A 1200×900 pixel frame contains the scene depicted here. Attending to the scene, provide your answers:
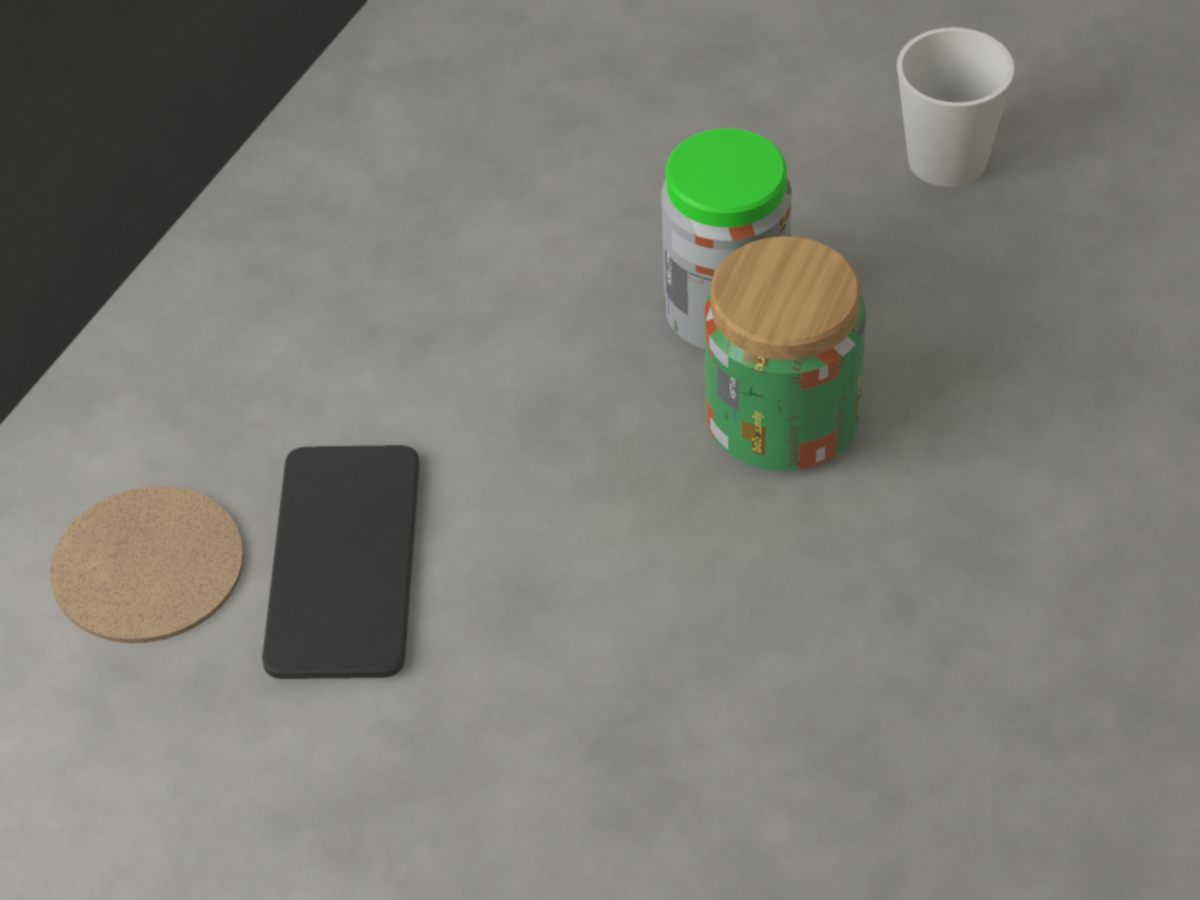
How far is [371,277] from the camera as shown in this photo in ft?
5.18

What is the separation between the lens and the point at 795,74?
66.08 inches

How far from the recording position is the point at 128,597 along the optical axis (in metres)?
1.43

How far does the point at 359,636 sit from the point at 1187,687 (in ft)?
1.41

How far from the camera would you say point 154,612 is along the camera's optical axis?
142.1 cm

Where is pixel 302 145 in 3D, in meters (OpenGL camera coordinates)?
(-0.184, 0.189, -1.655)

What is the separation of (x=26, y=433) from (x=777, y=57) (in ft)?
1.73

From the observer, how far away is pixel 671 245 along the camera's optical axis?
1.48 meters

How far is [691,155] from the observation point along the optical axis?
1468 mm

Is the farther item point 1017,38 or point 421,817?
point 1017,38

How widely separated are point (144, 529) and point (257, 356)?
0.454ft

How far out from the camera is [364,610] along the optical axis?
1411 millimetres

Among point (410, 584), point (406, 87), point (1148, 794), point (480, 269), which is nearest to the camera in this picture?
point (1148, 794)

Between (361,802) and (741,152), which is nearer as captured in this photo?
(361,802)

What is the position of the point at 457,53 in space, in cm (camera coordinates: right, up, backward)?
(-9.1, 25.3, -170.4)

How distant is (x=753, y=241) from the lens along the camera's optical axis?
4.781 ft
